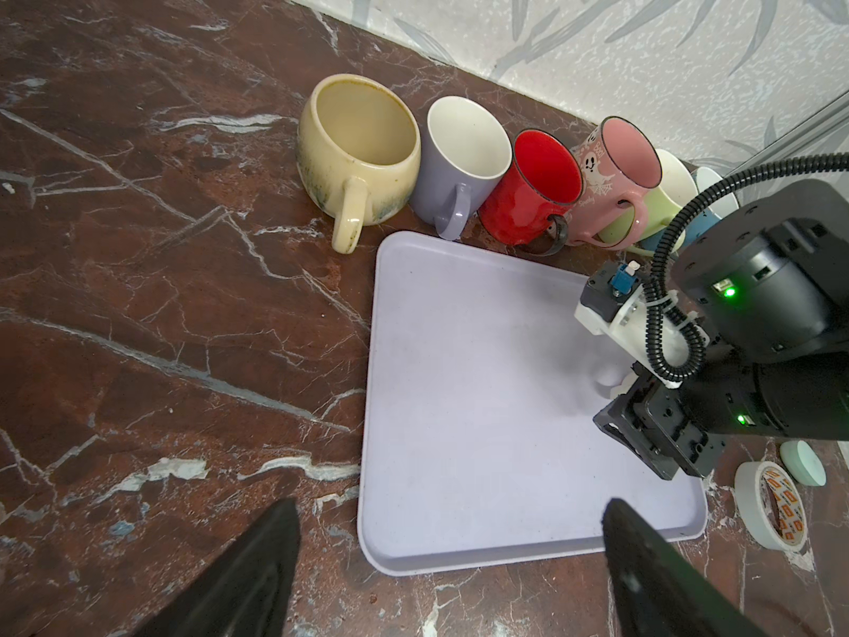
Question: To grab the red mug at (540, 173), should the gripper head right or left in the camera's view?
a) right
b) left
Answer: a

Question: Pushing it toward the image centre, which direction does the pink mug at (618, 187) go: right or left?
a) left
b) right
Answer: a

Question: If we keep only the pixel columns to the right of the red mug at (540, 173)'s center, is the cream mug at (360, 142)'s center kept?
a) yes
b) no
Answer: b

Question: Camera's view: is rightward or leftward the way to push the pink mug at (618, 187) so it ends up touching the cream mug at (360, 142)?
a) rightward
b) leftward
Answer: b

